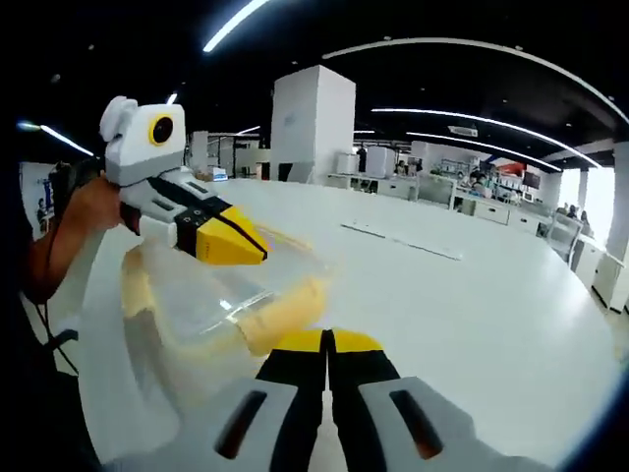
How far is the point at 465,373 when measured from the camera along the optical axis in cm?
13.1

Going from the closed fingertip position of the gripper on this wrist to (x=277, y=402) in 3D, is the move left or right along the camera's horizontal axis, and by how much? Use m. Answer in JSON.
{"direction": "left", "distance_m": 0.026}

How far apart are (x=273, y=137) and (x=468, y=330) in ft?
12.60

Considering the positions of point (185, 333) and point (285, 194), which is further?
point (285, 194)

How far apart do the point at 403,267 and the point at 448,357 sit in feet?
0.62

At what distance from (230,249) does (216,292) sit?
14.2cm

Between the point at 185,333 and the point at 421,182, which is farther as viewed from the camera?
the point at 421,182

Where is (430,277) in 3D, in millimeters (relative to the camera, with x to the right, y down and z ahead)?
(169, 61, 301)

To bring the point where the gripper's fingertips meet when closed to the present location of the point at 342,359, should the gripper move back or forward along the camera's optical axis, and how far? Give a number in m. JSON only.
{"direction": "back", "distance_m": 0.051}

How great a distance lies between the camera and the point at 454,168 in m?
5.41

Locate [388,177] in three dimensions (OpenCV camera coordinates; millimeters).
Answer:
(807, -810, 2522)

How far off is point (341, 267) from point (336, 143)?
3307 mm

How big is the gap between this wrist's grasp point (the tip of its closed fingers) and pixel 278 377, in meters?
0.07

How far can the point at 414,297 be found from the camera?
25.3 cm

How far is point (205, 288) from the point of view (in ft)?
0.79

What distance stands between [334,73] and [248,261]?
3.82 metres

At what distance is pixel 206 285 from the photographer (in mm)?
245

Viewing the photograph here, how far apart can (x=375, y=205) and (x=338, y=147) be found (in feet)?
9.23

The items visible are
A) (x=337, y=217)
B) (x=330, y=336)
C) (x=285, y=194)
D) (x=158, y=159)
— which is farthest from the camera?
(x=285, y=194)

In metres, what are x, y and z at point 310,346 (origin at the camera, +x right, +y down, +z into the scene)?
(-0.008, 0.053, 0.092)

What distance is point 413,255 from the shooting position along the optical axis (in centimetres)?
38.0

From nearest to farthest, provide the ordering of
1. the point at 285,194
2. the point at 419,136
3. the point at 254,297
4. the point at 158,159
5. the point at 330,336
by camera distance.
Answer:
the point at 330,336
the point at 158,159
the point at 254,297
the point at 285,194
the point at 419,136

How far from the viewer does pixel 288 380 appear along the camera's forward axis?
6.1 cm

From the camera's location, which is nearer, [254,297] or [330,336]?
[330,336]

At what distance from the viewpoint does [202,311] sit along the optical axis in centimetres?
19.9

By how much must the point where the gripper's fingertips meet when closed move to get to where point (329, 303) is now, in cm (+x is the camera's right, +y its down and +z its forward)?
(-0.7, 2.0, 11.1)

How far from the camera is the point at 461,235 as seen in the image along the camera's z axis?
0.52 metres
